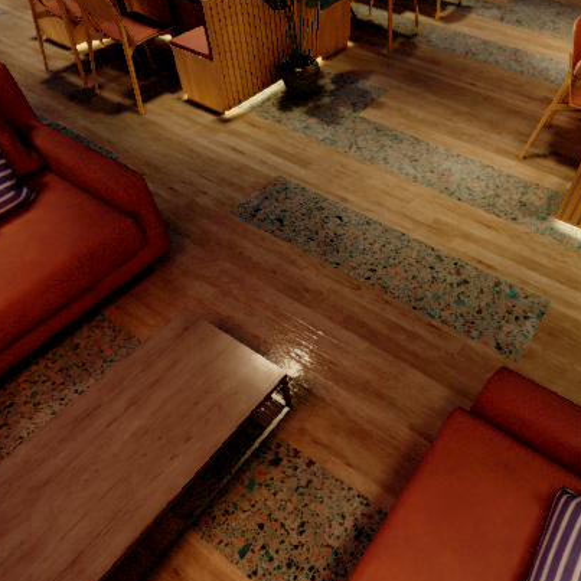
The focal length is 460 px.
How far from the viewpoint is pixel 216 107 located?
12.9 ft

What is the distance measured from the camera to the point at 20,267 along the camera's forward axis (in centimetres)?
224

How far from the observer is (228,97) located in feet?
12.6

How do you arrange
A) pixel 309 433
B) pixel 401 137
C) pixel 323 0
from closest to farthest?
pixel 309 433 < pixel 401 137 < pixel 323 0

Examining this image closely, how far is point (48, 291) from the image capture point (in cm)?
223

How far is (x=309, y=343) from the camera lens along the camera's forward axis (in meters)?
2.39

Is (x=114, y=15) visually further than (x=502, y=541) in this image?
Yes

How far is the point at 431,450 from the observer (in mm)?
1502

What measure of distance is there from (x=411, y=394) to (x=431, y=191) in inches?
63.2

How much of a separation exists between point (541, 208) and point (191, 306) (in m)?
2.33

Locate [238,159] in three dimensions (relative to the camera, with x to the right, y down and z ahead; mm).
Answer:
(-345, -937, 3523)

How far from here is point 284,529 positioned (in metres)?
1.80

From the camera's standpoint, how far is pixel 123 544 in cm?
155

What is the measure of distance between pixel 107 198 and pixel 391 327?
159 cm

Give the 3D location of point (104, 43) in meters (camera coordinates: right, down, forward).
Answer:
(-1.72, -2.32, 4.91)

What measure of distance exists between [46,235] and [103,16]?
2.15 meters

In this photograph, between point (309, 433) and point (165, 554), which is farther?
point (309, 433)

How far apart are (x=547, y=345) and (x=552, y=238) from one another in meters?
0.86

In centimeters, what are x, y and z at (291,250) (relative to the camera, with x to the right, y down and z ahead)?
(3, -24, 286)

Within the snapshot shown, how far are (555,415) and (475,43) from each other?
444 cm

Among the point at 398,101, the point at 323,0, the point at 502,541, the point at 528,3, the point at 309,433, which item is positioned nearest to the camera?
the point at 502,541

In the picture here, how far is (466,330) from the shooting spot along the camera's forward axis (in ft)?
7.72

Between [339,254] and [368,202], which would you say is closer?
[339,254]
